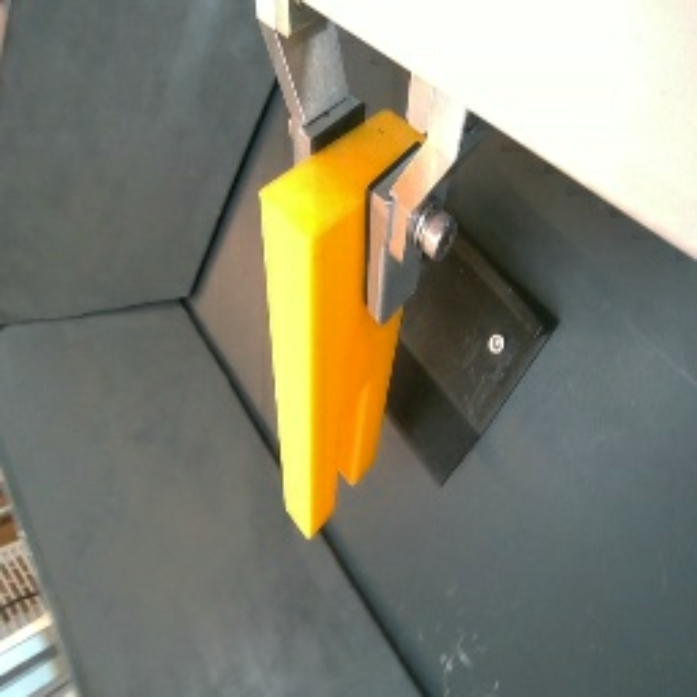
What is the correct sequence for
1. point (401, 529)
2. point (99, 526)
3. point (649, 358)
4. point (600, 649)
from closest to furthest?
point (649, 358) < point (600, 649) < point (401, 529) < point (99, 526)

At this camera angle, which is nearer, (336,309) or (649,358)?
(336,309)

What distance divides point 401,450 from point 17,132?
1.335ft

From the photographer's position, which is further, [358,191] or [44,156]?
[44,156]

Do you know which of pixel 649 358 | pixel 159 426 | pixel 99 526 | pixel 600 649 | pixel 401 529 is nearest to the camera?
pixel 649 358

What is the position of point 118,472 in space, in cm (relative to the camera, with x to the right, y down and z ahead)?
(-20.9, 8.8, 39.7)

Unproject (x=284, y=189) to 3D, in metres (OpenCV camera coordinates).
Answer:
(-0.016, -0.034, 0.120)

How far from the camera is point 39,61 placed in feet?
1.199

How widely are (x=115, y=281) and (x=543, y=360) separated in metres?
0.413

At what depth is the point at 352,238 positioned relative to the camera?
0.124 metres

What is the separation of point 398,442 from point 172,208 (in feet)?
0.914

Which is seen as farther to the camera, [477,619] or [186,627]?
[186,627]

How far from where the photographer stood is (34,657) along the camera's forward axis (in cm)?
37.4

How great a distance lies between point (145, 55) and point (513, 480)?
39.6cm

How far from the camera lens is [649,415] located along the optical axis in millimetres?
248

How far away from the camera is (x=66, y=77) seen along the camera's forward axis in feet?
1.219

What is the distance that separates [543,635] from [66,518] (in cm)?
39.8

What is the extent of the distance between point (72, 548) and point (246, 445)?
6.44 inches

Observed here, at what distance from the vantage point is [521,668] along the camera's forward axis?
0.294 metres

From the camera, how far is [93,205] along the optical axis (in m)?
0.416

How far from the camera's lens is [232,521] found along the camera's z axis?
0.378m

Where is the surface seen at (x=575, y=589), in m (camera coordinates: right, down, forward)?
(0.153, 0.118, 0.274)

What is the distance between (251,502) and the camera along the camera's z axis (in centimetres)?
38.4
